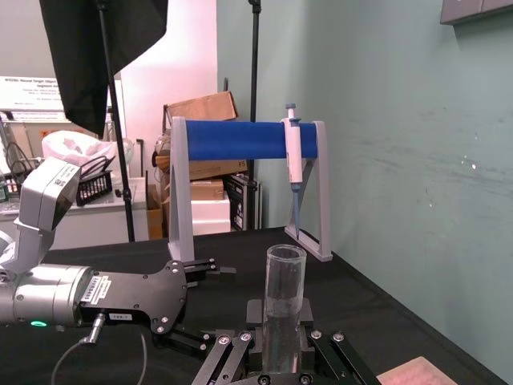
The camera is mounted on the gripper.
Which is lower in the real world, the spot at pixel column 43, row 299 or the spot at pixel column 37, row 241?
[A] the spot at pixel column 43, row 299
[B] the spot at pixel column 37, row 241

[A] the spot at pixel column 43, row 299

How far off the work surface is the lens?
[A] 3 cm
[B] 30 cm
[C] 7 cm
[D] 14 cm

[B] 30 cm

